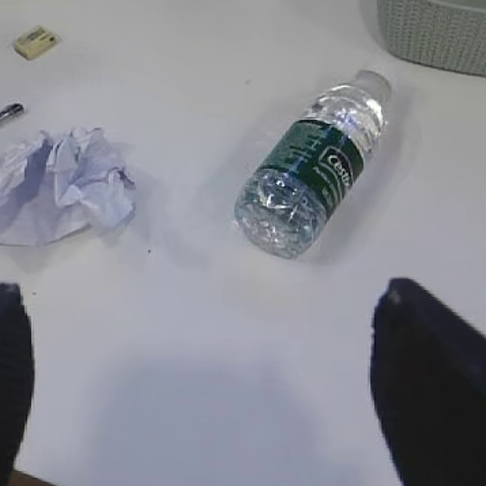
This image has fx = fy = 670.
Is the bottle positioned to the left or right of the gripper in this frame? right
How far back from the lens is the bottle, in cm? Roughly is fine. 44
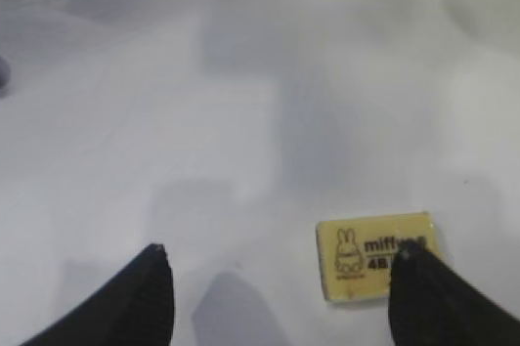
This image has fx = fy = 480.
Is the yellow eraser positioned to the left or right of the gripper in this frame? right
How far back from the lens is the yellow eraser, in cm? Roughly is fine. 13
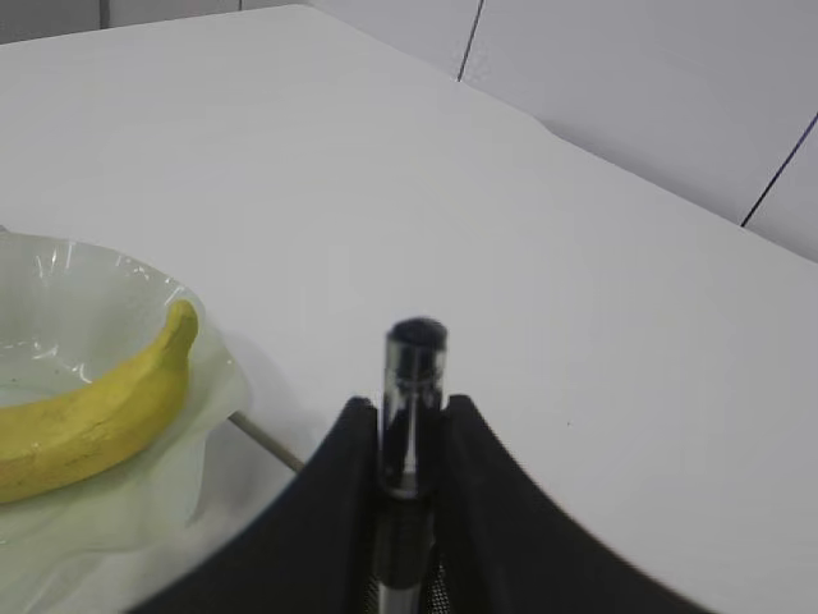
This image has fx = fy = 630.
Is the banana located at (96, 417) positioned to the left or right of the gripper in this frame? left
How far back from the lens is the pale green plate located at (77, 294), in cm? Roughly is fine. 35
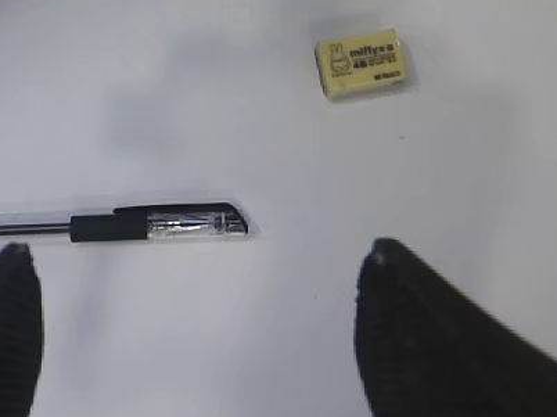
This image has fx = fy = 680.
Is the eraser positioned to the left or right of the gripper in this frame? right
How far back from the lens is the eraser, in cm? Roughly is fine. 27
